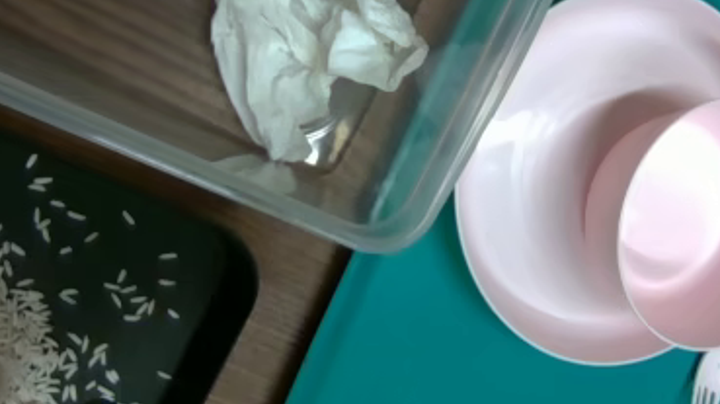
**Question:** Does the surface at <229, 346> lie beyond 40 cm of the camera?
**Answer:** No.

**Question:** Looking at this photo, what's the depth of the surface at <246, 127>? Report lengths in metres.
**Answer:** 0.27 m.

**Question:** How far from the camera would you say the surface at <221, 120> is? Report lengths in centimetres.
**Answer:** 27 cm.

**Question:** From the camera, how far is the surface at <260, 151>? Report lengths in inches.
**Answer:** 11 in.

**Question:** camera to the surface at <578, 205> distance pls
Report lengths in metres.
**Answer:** 0.31 m.

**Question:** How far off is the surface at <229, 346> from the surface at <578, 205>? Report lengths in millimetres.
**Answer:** 180 mm.

